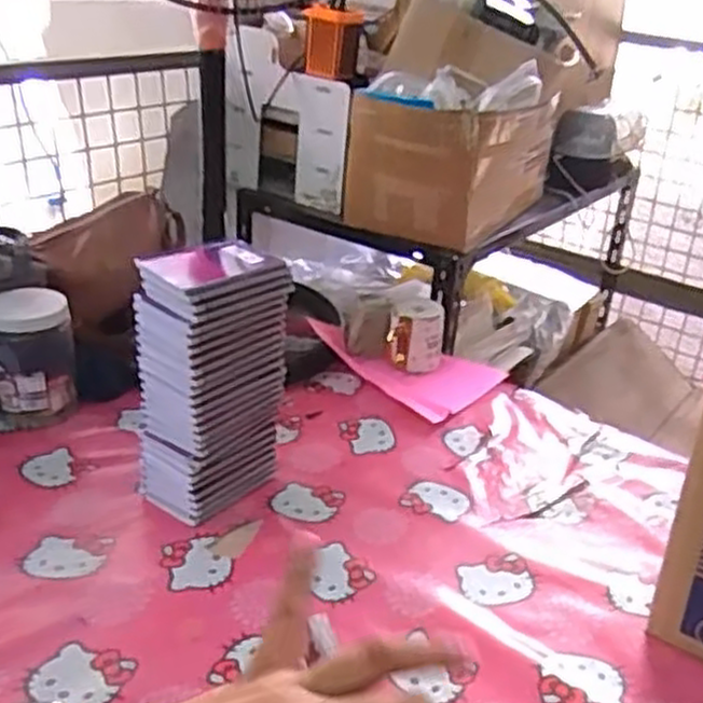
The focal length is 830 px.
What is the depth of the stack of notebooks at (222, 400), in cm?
92.1
